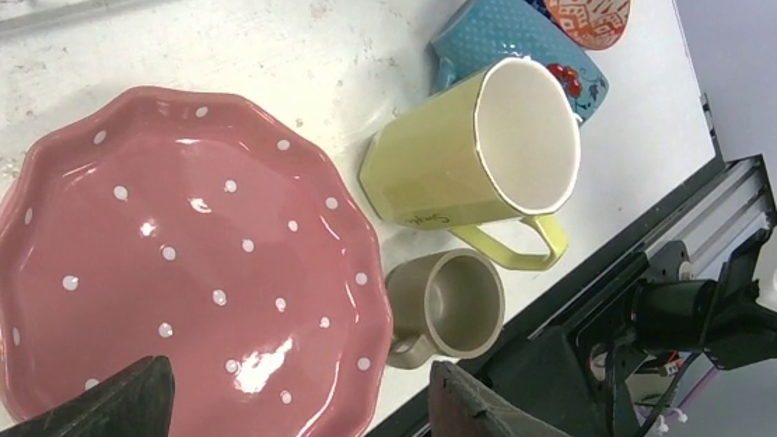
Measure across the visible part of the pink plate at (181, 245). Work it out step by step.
Physical span ~ 19.4 cm
Edges: (19, 176), (366, 425)
Span in pixels = sqrt((366 - 19)**2 + (425 - 176)**2) = 427 px
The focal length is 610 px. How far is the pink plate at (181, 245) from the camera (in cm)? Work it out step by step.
Distance = focal length * physical span / span in pixels = 610 * 19.4 / 427 = 27.7 cm
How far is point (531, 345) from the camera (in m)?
0.483
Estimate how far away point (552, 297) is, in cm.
50.0
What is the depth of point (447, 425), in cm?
12.5
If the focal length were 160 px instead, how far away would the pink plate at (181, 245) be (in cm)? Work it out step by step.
Distance = focal length * physical span / span in pixels = 160 * 19.4 / 427 = 7.3 cm
